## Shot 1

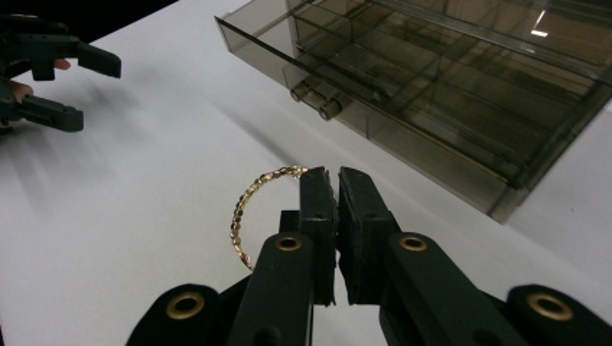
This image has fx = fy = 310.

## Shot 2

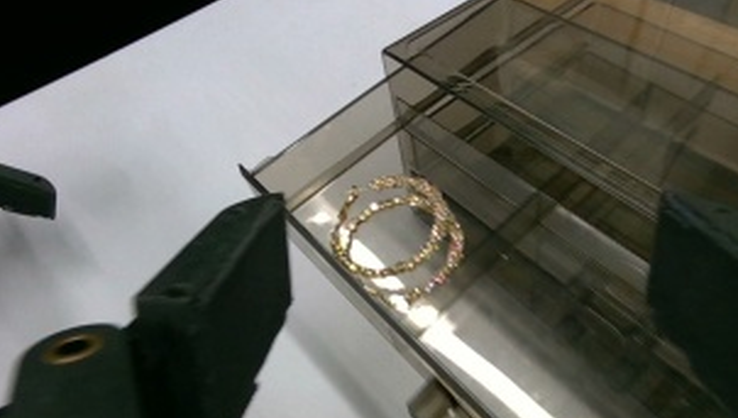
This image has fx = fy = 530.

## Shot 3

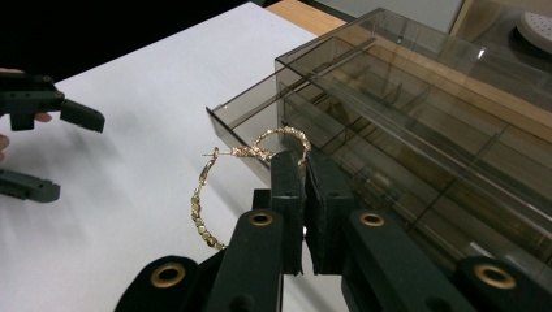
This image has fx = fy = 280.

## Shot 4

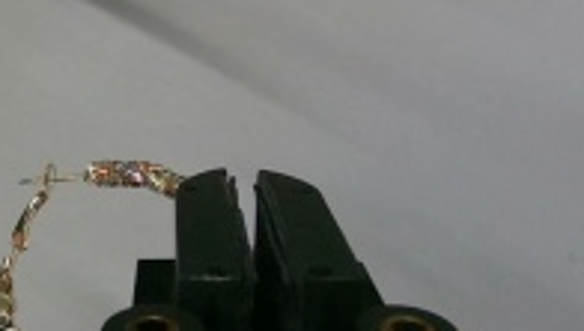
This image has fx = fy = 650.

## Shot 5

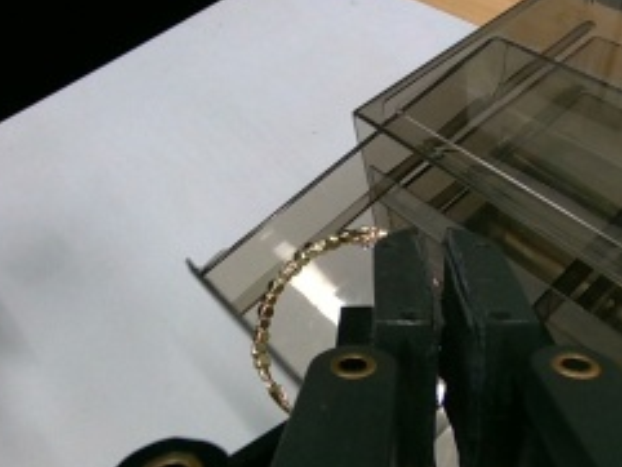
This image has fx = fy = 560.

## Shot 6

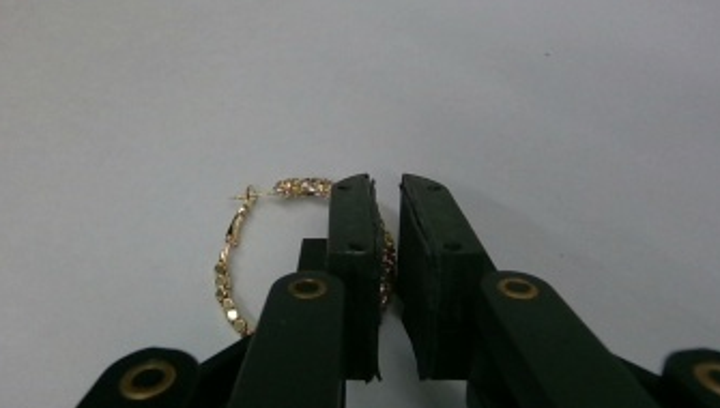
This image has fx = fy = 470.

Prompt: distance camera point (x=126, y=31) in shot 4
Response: 21.8 cm

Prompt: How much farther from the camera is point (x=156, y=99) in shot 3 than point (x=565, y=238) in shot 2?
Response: 19.6 cm

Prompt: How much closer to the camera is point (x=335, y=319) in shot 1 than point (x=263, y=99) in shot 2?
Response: 18.2 cm

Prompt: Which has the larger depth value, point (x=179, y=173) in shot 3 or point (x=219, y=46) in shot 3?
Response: point (x=219, y=46) in shot 3

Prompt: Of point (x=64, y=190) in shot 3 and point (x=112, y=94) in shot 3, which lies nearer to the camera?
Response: point (x=64, y=190) in shot 3

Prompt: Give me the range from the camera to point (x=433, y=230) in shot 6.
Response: 7.9 cm

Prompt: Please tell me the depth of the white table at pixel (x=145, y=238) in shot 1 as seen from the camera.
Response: 24.0 cm

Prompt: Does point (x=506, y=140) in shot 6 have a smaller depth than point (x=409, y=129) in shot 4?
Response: yes

